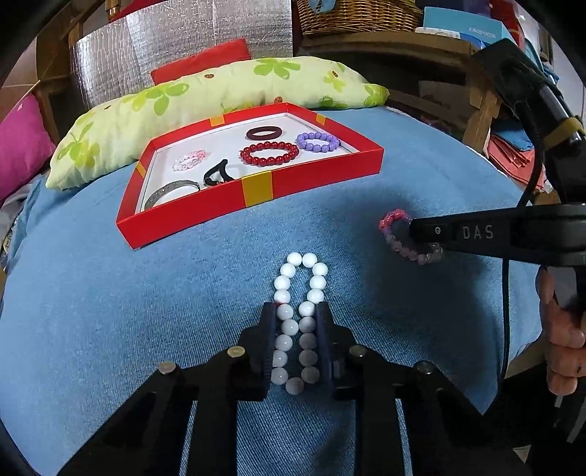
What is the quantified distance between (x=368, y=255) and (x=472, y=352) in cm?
10.2

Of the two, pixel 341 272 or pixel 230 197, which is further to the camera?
pixel 230 197

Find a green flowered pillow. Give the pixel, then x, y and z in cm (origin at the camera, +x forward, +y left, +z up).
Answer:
(205, 99), at (31.4, 15.6, 27.4)

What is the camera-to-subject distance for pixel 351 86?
0.41 m

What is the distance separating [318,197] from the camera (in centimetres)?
19.5

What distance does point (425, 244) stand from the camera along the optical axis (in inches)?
6.02

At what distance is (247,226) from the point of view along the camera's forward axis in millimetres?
174

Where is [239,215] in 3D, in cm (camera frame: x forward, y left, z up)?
(18.3, 4.5, 3.0)

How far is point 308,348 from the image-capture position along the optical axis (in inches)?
4.42

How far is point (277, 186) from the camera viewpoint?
7.35 inches

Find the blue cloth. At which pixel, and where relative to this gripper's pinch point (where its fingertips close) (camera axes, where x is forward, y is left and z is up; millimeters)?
(110, 311), offset (-4, 140, -12)

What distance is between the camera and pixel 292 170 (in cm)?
17.9

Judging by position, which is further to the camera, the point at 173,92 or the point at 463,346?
the point at 173,92

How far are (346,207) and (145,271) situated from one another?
0.18 metres

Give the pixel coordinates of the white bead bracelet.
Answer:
(299,293)

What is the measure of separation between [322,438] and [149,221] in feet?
0.62

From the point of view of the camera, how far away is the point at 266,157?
248mm

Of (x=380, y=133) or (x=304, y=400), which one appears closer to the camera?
(x=304, y=400)

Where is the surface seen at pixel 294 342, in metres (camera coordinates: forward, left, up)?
(0.116, -0.001, -0.050)

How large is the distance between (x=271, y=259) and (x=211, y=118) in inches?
13.03
